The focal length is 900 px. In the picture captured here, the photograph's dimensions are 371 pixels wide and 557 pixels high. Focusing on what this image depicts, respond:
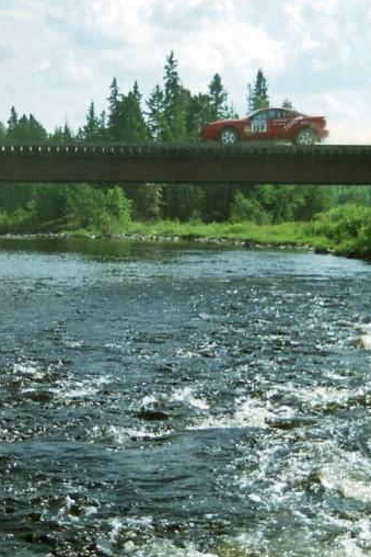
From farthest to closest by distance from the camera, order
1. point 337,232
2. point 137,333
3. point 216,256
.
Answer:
1. point 337,232
2. point 216,256
3. point 137,333

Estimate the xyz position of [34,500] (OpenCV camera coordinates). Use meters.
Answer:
(-1.51, 2.21, 8.99)

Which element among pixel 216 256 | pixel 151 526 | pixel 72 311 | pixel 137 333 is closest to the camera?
pixel 151 526

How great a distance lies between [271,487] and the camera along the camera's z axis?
31.0ft

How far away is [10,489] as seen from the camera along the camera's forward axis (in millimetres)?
9324

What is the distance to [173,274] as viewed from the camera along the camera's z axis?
42.2m

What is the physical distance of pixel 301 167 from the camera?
5252 centimetres

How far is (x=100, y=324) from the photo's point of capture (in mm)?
23954

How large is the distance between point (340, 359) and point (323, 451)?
726 cm

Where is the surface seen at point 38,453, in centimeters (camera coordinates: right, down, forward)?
(-175, 209, 1077)

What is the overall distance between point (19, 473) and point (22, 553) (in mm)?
2384

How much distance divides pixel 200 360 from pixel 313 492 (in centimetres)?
873

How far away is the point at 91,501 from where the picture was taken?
8.95m

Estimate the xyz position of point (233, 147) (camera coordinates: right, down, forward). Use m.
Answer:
(2.73, -7.41, 51.57)

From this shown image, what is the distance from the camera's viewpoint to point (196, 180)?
51846 millimetres

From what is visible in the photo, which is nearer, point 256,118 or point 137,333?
point 137,333

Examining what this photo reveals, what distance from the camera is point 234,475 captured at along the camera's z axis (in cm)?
987

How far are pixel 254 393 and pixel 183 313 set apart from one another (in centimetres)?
1221

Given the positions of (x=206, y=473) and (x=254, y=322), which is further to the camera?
(x=254, y=322)

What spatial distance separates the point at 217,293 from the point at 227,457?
882 inches

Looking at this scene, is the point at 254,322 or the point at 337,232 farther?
the point at 337,232

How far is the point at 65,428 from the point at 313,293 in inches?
849

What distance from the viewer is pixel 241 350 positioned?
19.1 m
